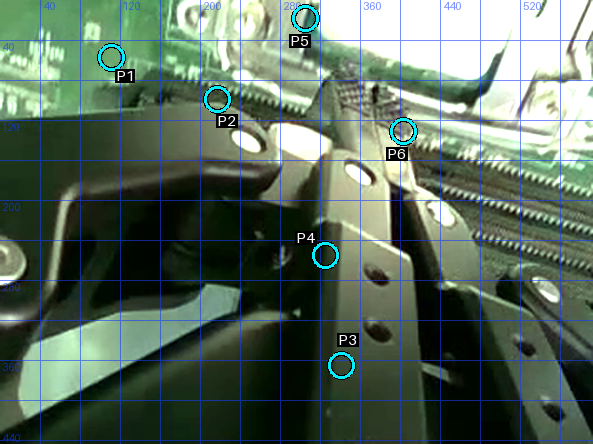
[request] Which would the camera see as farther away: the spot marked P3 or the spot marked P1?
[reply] spot marked P1
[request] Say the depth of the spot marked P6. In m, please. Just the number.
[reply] 0.148
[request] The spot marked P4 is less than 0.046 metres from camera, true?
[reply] Nope.
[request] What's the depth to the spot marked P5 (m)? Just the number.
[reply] 0.162
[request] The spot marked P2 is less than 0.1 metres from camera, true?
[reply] Nope.
